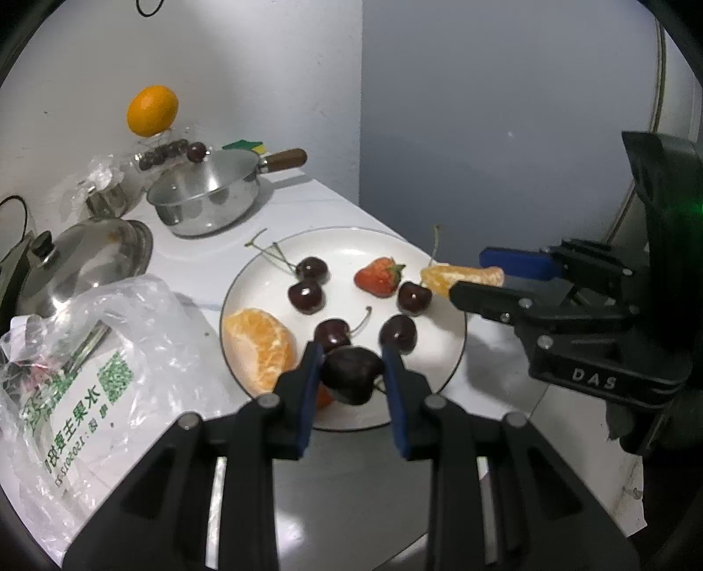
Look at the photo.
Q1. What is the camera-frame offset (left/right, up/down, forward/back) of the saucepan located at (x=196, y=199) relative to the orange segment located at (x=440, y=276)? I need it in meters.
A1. 0.229 left, then 0.092 up, then 0.103 forward

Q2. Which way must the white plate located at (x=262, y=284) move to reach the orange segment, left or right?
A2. right

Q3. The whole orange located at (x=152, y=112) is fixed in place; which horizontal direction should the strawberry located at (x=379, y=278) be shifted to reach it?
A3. left

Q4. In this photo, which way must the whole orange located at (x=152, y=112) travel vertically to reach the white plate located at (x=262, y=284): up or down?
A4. down

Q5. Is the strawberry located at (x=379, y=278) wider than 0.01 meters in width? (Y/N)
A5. Y

